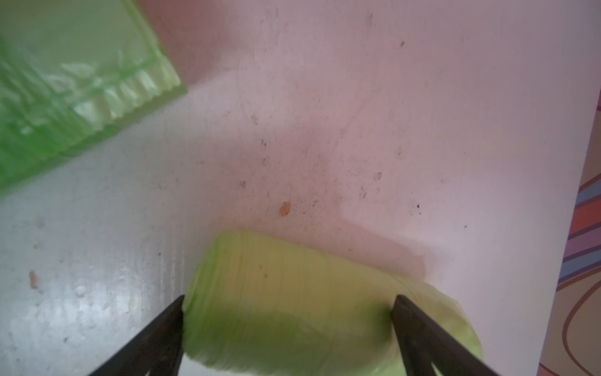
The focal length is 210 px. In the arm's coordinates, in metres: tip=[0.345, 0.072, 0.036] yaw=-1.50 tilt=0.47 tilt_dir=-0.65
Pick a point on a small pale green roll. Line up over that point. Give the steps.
Small pale green roll: pixel (286, 310)
Where the gripper would land: (291, 308)
Error right in the image ≈ -0.005 m
Error up in the image ≈ 0.007 m
Image right, in the arm's axes = (cos(yaw), sin(yaw)) = (cos(-1.50), sin(-1.50)) = (0.071, -0.997)
Image up, in the arm's axes = (-sin(yaw), cos(yaw)) = (0.997, 0.071)
Move = error right × image right + error up × image up = -0.005 × (0.071, -0.997) + 0.007 × (0.997, 0.071) = (0.007, 0.005) m
Target = tip + move = (0.345, 0.072) + (0.007, 0.005) = (0.352, 0.077) m
Distance to move = √(0.007² + 0.005²) = 0.009 m
Lined up before moving (within 0.02 m)? 0.009 < 0.02, so yes
